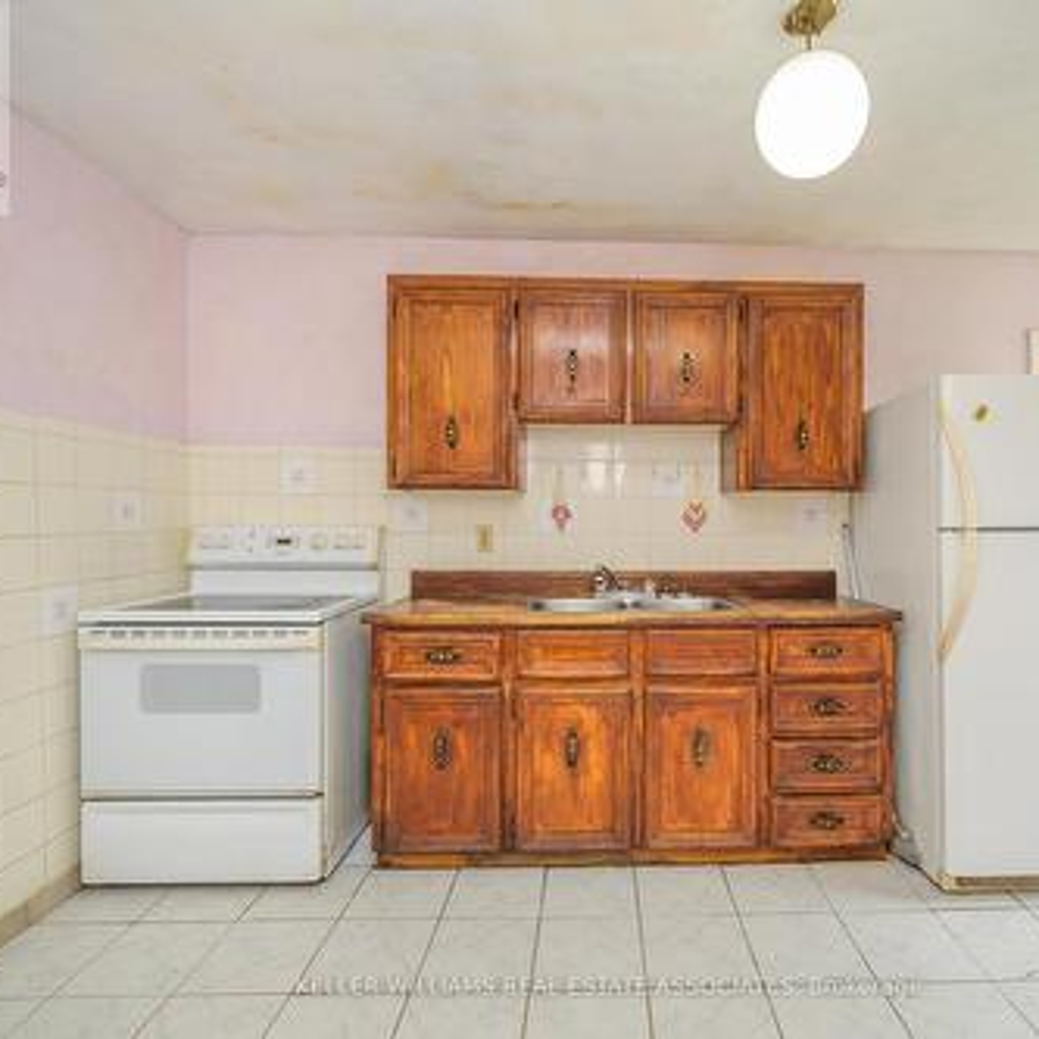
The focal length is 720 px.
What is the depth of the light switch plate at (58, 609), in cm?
225.8
